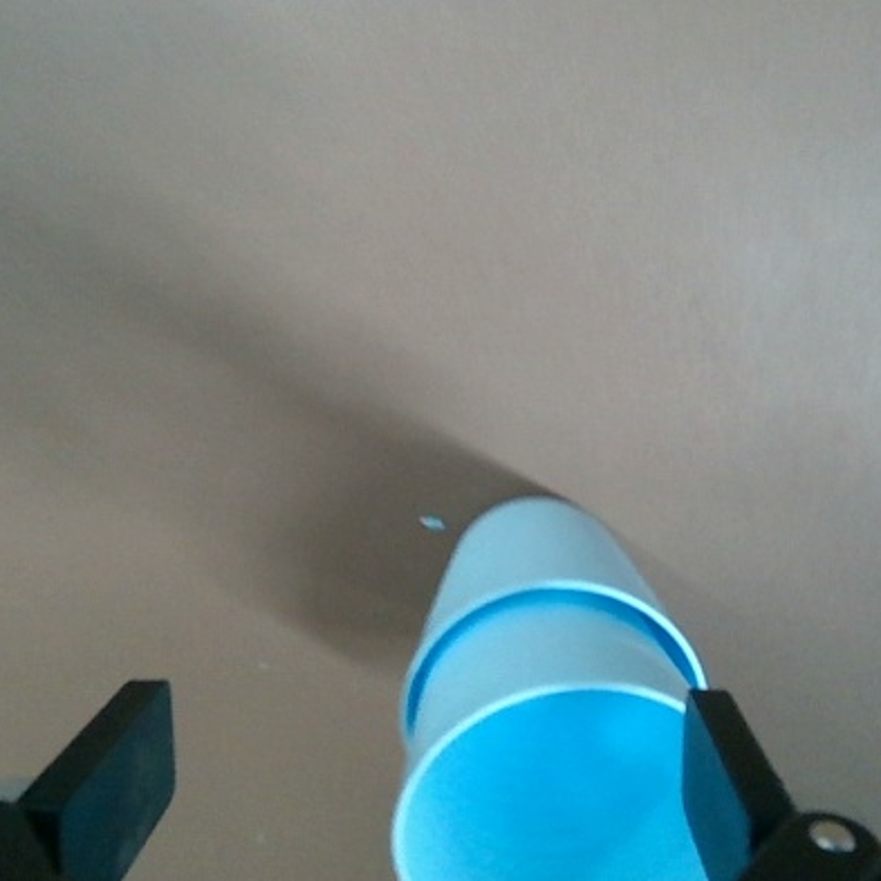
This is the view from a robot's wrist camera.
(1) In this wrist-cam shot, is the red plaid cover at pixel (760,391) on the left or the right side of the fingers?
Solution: I don't see the red plaid cover anywhere in the frame.
(2) Where in the image can you see any cup?
Solution: (548,803)
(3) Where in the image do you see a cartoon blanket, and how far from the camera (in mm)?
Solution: I can't see the cartoon blanket here.
